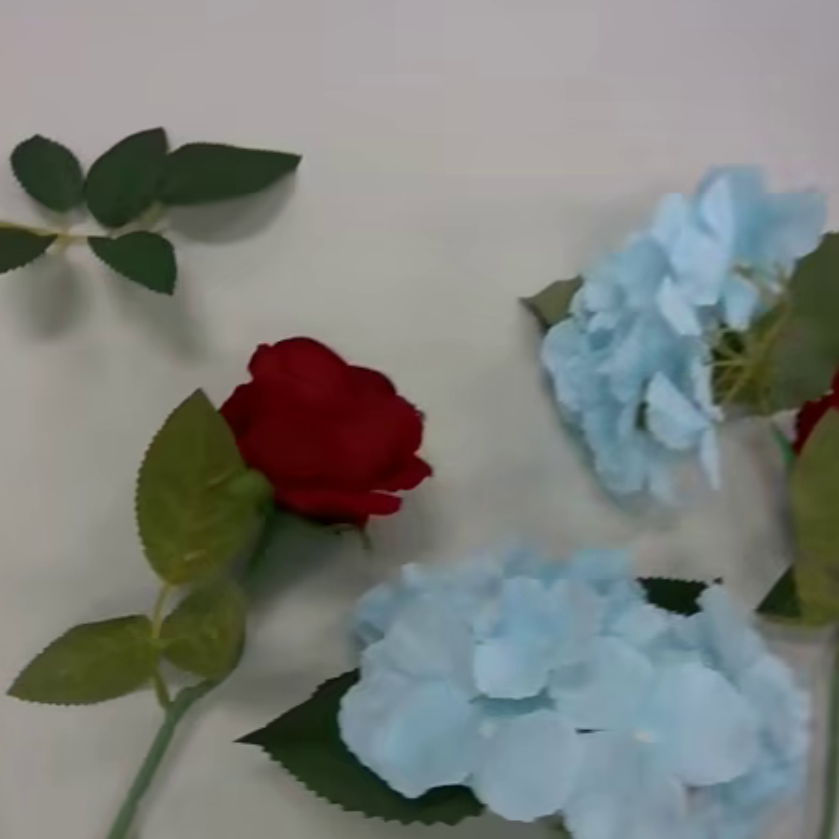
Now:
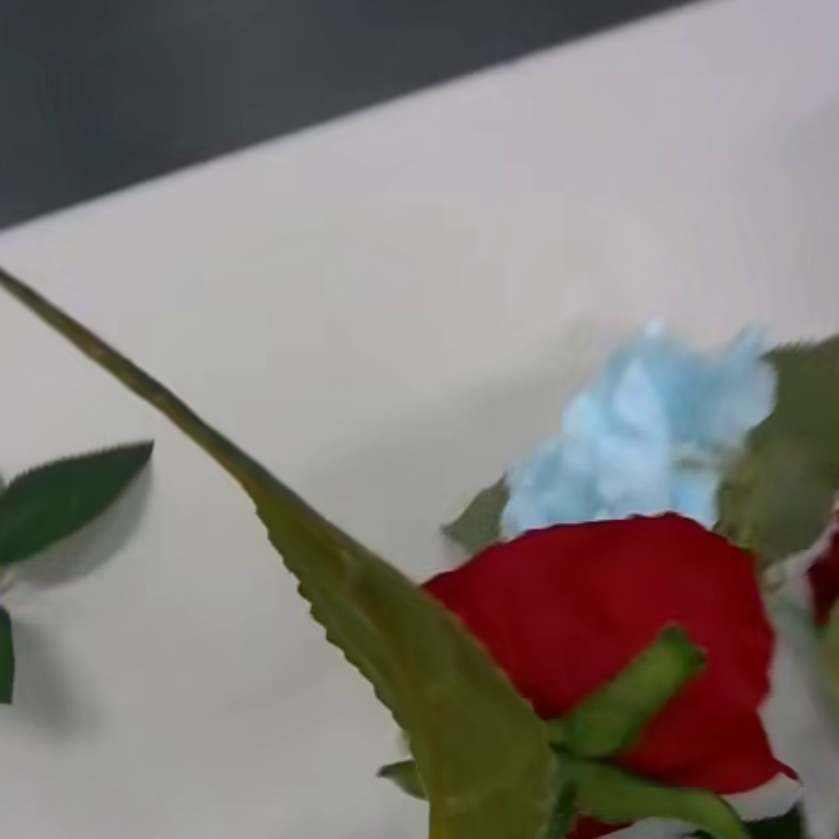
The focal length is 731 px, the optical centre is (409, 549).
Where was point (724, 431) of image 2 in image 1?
[776, 255]
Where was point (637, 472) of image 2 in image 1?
[703, 260]
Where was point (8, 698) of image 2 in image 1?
[170, 291]
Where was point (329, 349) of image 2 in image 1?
[461, 131]
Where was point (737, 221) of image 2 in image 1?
[825, 139]
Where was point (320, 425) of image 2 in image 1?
[440, 189]
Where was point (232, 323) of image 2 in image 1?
[386, 82]
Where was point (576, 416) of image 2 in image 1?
[668, 206]
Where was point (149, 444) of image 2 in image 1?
[297, 158]
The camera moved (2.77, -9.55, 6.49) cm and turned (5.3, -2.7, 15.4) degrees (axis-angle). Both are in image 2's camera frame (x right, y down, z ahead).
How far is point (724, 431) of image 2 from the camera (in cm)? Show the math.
Same point in image 1: (776, 255)
Lens distortion: small
Corrected for the turn = (776, 255) rotated by (-5.3, 2.7, -15.4) degrees = (723, 236)
Disparity in y = 236 − 431 = -195 px
Pixels from centre = 236 − 549 = -313 px
Depth = (focal length × move down − pixels from centre × move ahead) / disparity = (731 × (-9.55) − (-313) × 6.49) / (-195) = (-6981.05 − (-2031.37)) / (-195) = -4949.68 / (-195) = 25.4 cm
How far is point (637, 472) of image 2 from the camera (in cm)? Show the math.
Same point in image 1: (703, 260)
Lens distortion: small
Corrected for the turn = (703, 260) rotated by (-5.3, 2.7, -15.4) degrees = (654, 261)
Disparity in y = 261 − 472 = -211 px
Pixels from centre = 261 − 549 = -288 px
Depth = (focal length × move down − pixels from centre × move ahead) / disparity = (731 × (-9.55) − (-288) × 6.49) / (-211) = (-6981.05 − (-1869.12)) / (-211) = -5111.93 / (-211) = 24.2 cm
